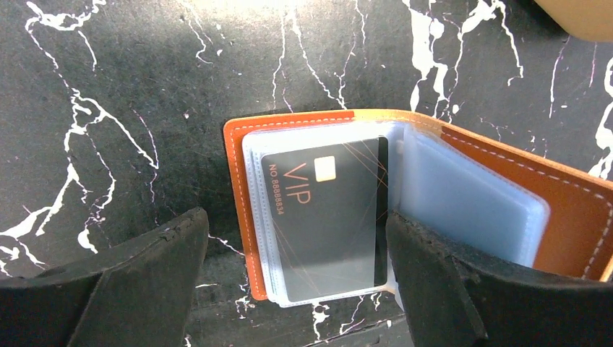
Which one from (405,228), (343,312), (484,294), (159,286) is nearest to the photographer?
(484,294)

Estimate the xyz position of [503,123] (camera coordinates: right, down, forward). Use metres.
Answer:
(0.118, -0.031, 0.180)

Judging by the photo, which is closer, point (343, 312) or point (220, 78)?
point (220, 78)

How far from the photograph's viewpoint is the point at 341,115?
143mm

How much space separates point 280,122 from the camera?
140mm

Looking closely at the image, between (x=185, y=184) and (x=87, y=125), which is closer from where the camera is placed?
(x=87, y=125)

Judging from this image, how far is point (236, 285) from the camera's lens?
17.3 centimetres

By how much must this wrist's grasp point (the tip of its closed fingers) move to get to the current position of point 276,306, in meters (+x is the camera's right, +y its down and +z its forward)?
(-0.012, 0.061, 0.038)

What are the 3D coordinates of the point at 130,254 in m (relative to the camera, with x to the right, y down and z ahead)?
(-0.047, 0.022, 0.086)

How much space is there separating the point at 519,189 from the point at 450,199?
0.02m

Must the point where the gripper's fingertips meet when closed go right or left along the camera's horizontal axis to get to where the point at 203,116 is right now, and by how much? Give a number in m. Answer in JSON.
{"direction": "left", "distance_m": 0.039}

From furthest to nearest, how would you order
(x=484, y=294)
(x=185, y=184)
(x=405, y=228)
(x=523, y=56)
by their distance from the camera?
1. (x=523, y=56)
2. (x=185, y=184)
3. (x=405, y=228)
4. (x=484, y=294)

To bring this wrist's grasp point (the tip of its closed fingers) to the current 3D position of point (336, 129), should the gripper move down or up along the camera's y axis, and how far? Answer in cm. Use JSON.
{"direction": "up", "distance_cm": 3.8}

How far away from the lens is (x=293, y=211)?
5.55 inches

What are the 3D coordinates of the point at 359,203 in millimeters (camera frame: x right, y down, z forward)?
(27, 12, 143)

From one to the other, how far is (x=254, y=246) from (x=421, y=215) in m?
0.08

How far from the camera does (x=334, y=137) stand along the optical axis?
13.1 centimetres

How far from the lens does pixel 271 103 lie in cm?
13.9

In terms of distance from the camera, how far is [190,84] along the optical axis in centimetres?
12.7

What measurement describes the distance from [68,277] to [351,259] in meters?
0.12

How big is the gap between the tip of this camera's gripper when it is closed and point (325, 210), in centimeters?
1.6

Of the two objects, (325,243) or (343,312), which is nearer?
(325,243)

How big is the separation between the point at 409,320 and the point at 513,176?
0.205ft

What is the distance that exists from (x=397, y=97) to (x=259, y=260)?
4.18 inches

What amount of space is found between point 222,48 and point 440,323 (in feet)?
0.40

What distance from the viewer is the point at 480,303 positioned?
7.0cm

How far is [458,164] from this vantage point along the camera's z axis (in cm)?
10.4
